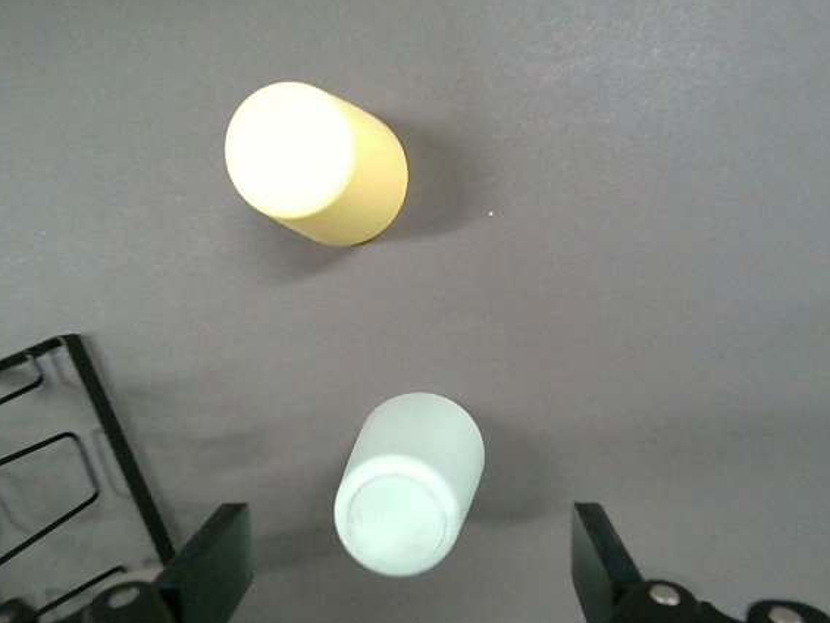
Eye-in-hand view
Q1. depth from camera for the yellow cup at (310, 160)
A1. 233 mm

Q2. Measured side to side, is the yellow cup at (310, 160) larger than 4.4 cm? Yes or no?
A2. yes

